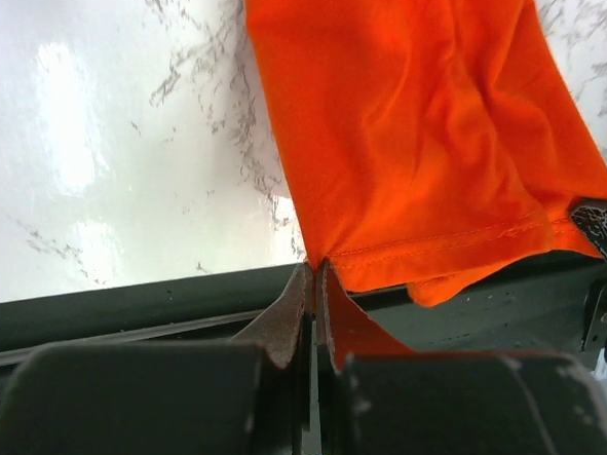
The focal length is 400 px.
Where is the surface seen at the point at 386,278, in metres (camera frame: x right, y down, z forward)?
(0.034, 0.021, 0.162)

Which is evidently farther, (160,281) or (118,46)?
(160,281)

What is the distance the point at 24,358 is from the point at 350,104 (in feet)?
0.67

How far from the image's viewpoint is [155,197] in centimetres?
19.9

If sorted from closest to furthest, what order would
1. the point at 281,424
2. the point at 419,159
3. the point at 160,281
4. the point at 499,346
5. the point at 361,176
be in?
the point at 281,424
the point at 361,176
the point at 419,159
the point at 160,281
the point at 499,346

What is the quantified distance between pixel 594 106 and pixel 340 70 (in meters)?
0.20

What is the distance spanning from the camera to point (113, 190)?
19.3 cm

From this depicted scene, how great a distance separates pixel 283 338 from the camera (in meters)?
0.08

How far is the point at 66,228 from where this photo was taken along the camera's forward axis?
0.19m

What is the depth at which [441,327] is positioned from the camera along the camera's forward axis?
28.7 cm

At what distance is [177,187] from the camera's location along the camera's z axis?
0.659 ft

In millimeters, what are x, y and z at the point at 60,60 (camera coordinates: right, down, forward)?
(-101, -70, 169)

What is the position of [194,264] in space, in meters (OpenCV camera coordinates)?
(-0.058, 0.020, 0.217)

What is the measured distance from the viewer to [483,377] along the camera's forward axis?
1.25 inches

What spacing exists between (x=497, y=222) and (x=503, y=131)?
0.05 metres

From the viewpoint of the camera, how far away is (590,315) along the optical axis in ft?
1.08

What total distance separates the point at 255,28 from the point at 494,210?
0.14 m

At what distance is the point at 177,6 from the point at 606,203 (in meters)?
0.21

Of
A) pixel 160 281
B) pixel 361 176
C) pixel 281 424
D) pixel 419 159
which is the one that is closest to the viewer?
pixel 281 424

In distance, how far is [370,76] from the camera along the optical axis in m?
0.18

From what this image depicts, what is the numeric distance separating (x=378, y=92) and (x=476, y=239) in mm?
79

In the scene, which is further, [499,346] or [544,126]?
[499,346]
